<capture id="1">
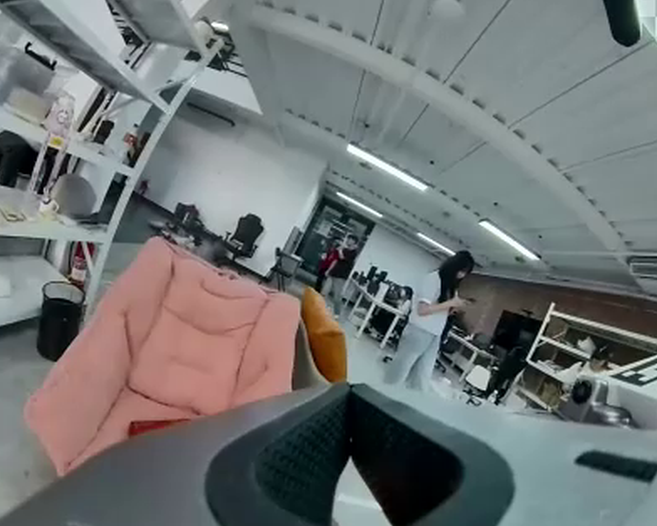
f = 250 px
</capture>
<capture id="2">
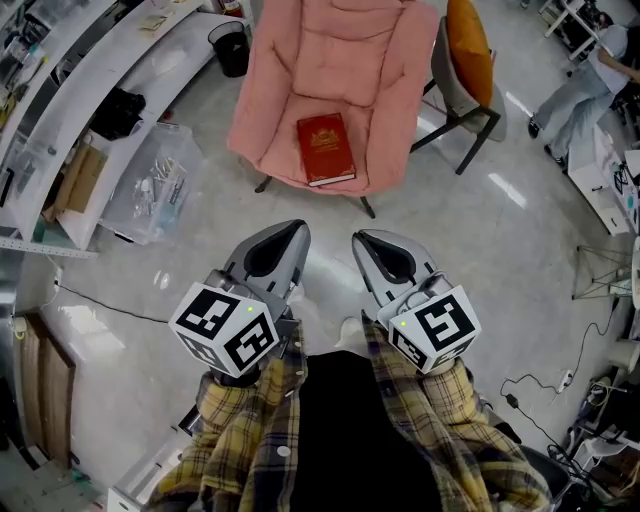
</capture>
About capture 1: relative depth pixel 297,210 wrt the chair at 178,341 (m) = 4.02
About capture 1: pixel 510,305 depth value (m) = 4.26
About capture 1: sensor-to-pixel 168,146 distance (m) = 4.55
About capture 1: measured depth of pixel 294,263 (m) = 4.92
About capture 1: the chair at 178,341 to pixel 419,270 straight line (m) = 4.78
